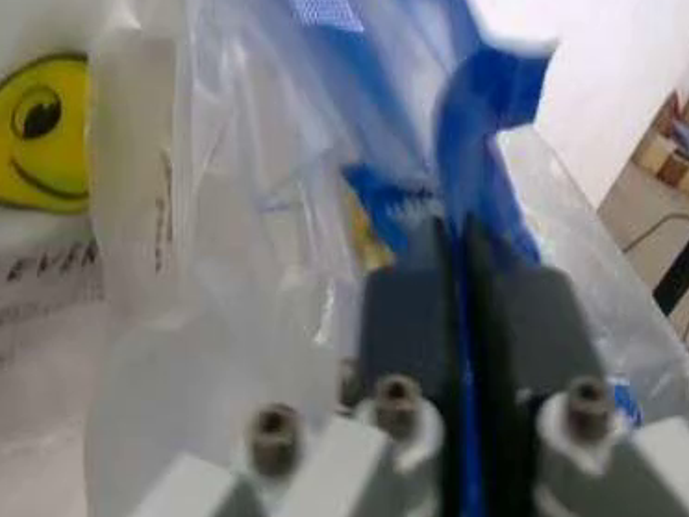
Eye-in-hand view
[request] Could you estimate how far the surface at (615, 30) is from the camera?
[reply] 47.5 centimetres.
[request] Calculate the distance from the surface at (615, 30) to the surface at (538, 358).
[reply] 45.7 centimetres.
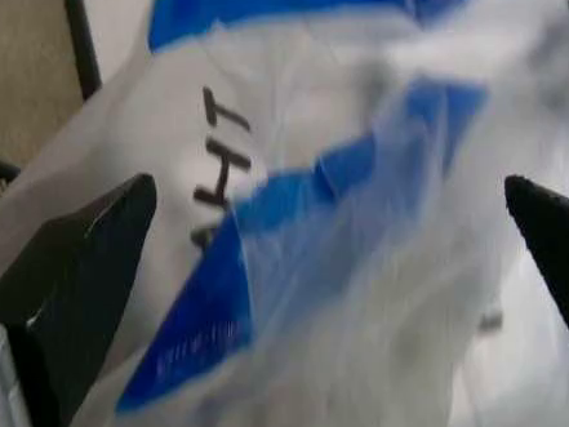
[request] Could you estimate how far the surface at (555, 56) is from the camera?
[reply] 29.1 centimetres.
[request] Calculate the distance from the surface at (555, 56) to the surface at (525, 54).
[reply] 2.8 centimetres.
